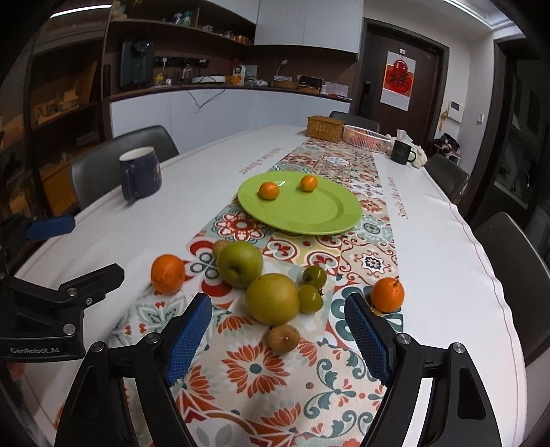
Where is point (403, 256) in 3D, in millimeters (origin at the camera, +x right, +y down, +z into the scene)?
(197, 32, 293)

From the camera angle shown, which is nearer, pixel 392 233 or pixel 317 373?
pixel 317 373

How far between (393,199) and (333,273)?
0.33m

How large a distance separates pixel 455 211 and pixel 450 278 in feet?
1.22

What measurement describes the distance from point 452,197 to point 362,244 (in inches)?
23.75

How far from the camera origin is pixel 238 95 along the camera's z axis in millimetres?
1443

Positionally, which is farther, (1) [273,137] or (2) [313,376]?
(1) [273,137]

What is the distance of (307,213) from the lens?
0.35m

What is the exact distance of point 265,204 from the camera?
35.3 centimetres

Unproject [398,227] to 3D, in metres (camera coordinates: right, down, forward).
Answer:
(0.230, -0.017, 0.360)

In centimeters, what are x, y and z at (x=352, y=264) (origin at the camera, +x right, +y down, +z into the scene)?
(9.8, 3.8, 26.9)

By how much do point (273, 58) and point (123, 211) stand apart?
91.97 inches

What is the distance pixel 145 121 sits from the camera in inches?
31.67

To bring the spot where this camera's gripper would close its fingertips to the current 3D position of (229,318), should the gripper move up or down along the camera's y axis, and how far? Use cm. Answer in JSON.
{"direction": "down", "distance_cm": 4.4}

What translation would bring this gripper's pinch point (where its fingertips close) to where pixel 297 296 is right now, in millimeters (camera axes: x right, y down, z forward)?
(15, 14, 47)

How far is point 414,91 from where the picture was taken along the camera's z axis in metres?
1.54

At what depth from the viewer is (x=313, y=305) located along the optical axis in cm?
19.3

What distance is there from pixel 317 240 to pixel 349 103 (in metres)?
1.87

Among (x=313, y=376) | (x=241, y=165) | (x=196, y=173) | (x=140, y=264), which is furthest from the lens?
(x=241, y=165)

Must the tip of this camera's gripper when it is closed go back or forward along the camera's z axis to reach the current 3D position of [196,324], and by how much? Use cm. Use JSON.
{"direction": "back", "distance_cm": 3.7}

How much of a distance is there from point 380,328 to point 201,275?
201mm

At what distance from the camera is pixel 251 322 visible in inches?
7.58

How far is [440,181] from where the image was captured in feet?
2.22

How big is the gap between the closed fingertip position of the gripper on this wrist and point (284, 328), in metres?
0.06

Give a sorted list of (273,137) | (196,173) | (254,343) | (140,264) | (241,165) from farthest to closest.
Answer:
(273,137) > (241,165) > (196,173) > (140,264) > (254,343)

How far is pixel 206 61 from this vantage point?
4.344 ft

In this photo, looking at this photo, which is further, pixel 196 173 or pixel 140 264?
pixel 196 173
